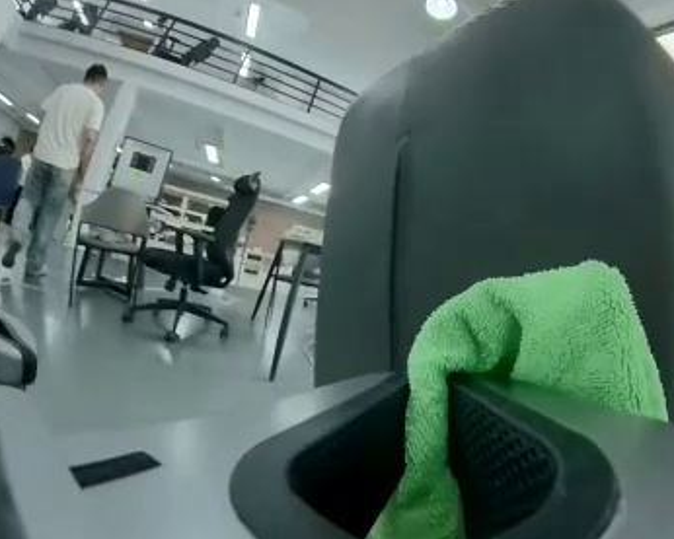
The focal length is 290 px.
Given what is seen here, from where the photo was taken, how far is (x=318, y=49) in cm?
476.5

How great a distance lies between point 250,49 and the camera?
13.573 ft

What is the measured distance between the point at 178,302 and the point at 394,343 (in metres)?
2.173

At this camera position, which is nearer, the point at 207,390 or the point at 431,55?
the point at 431,55

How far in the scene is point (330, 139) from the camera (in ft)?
15.180

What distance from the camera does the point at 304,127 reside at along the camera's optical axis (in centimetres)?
445.4

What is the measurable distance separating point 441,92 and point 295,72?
5.654 meters

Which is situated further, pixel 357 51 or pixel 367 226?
pixel 357 51

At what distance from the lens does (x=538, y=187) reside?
0.110 meters

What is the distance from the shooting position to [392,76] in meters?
0.221

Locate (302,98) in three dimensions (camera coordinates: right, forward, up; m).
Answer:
(-0.723, 4.731, 2.914)

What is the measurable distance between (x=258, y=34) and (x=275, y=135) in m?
3.228

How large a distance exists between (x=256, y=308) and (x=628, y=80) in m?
2.821

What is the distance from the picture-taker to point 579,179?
0.092m

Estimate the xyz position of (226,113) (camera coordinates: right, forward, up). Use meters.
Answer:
(-1.733, 4.100, 2.211)

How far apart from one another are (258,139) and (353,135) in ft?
16.908

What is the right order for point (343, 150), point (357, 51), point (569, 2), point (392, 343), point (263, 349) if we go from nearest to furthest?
1. point (569, 2)
2. point (392, 343)
3. point (343, 150)
4. point (263, 349)
5. point (357, 51)

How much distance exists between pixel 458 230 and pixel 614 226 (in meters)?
0.086

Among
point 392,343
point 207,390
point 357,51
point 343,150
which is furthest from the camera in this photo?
point 357,51

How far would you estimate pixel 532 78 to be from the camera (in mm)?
105

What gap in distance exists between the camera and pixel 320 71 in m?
4.902

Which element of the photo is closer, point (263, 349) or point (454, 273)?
point (454, 273)

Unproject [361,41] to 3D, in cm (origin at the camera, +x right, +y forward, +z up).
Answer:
(21.8, 476.4, 436.5)
